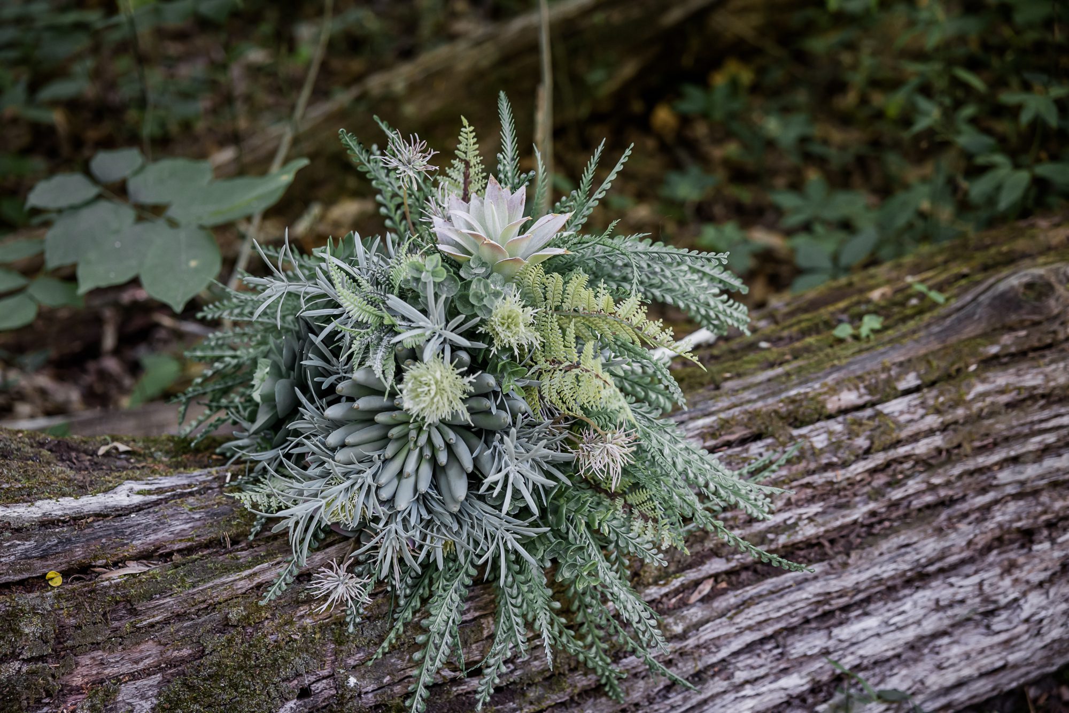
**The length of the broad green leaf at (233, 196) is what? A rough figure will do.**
~143 mm

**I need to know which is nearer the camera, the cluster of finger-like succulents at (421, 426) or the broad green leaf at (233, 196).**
the cluster of finger-like succulents

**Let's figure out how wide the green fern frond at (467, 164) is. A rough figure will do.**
~26 mm

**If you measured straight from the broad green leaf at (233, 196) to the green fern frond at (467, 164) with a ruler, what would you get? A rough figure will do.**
~305 mm

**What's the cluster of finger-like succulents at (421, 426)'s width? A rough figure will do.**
~135 mm

